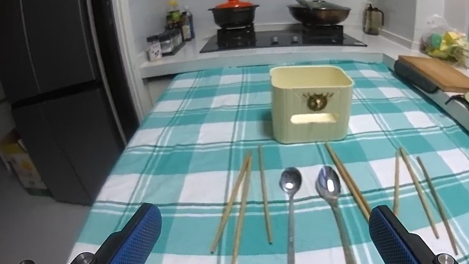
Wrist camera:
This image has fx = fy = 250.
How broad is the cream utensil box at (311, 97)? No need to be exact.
Around 16 cm across.

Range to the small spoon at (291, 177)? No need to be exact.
40 cm from the camera.

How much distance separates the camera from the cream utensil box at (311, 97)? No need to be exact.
Depth: 45 cm.

